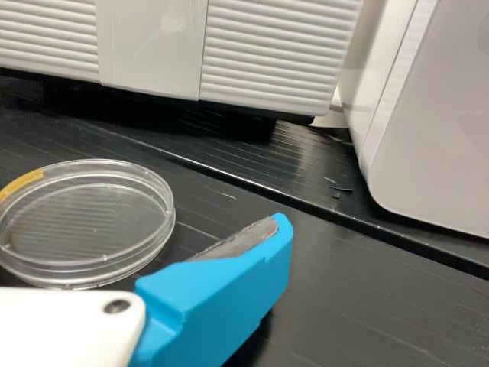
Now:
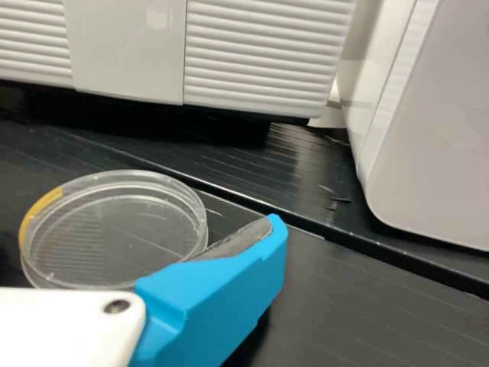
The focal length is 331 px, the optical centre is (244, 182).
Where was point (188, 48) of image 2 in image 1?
[206, 48]
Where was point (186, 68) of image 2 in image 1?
[204, 66]
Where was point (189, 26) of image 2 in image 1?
[208, 28]
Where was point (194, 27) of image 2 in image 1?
[213, 28]
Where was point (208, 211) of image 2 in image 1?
[222, 195]
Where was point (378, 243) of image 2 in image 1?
[376, 227]
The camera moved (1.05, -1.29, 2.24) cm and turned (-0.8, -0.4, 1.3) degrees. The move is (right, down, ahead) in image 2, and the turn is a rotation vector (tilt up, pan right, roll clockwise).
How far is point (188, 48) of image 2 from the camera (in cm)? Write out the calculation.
Same point in image 1: (206, 48)
Lens distortion: small
Corrected for the turn = (206, 48) rotated by (0.8, 0.4, -1.3) degrees = (205, 44)
Disparity in x = 205 - 188 = 17 px
Pixels from centre = 205 - 244 = -39 px
Depth = (focal length · move right - pixels from centre · move ahead) / disparity = (331 · 1.05 - (-39) · 2.24) / 17 = (347.55 - (-87.36)) / 17 = 434.91 / 17 = 25.6 cm
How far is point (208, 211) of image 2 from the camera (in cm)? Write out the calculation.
Same point in image 1: (222, 195)
Lens distortion: small
Corrected for the turn = (222, 195) rotated by (0.8, 0.4, -1.3) degrees = (225, 191)
Disparity in y = 191 - 211 = -20 px
Pixels from centre = 191 - 182 = 9 px
Depth = (focal length · move down - pixels from centre · move ahead) / disparity = (331 · (-1.29) - 9 · 2.24) / (-20) = (-426.99 - 20.16) / (-20) = -447.15 / (-20) = 22.4 cm
